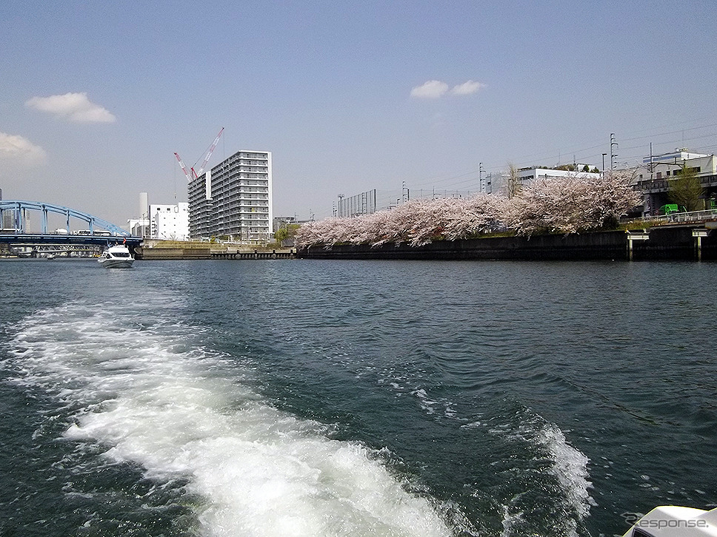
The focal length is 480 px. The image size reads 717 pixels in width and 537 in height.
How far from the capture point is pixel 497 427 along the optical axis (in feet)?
18.5

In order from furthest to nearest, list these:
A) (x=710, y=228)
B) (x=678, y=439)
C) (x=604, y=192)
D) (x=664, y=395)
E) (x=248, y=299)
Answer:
(x=604, y=192)
(x=710, y=228)
(x=248, y=299)
(x=664, y=395)
(x=678, y=439)

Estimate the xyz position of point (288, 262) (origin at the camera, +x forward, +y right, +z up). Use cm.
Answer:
(7356, -1074, 85)

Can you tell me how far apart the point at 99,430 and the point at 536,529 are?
475cm

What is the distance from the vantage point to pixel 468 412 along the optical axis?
621 centimetres

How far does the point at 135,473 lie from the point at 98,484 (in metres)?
0.31

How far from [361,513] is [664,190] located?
7172 cm

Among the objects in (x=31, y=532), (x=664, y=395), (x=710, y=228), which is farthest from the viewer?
(x=710, y=228)

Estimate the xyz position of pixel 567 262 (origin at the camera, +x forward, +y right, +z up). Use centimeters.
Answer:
(4194, 1830, 55)

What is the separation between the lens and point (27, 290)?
87.1ft

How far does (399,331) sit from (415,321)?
1562 millimetres

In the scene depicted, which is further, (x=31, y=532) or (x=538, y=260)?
(x=538, y=260)

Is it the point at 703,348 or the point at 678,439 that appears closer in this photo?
the point at 678,439

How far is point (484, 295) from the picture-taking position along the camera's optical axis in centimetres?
1938

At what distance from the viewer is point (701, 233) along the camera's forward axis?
33.8 m

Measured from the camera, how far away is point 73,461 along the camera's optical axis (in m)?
4.79

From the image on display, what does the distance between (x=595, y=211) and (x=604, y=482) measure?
4421cm

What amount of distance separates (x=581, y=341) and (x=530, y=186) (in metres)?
47.2

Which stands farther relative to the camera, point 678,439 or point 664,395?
point 664,395

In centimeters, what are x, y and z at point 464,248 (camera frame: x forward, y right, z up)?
(5922, 1312, 252)

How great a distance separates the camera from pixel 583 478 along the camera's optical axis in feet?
14.5

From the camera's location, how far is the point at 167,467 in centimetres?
461

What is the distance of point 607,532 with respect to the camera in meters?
3.62
